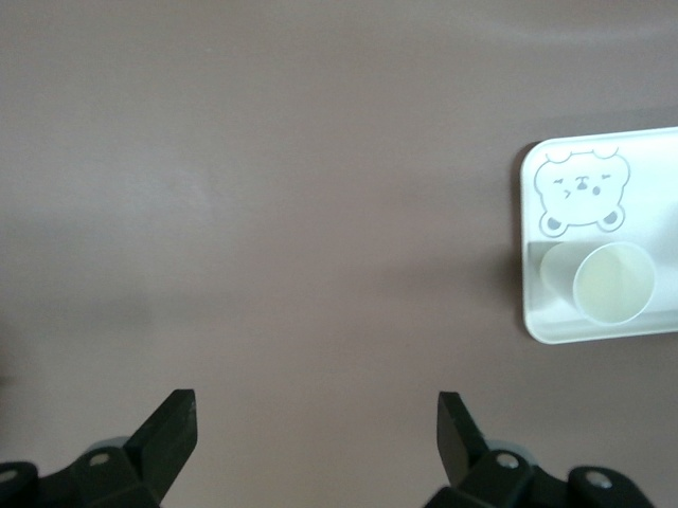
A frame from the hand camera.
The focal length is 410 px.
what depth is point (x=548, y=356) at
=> 46.8 cm
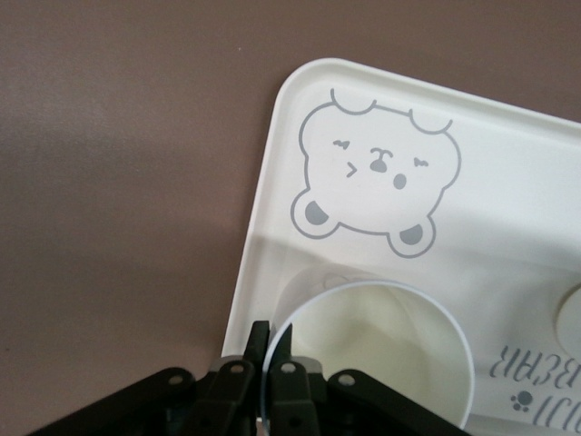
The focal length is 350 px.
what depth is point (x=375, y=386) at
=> 10.9 cm
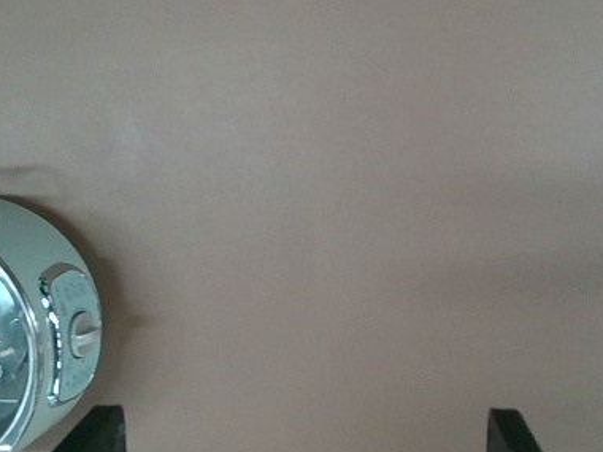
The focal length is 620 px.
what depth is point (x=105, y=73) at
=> 61.7 cm
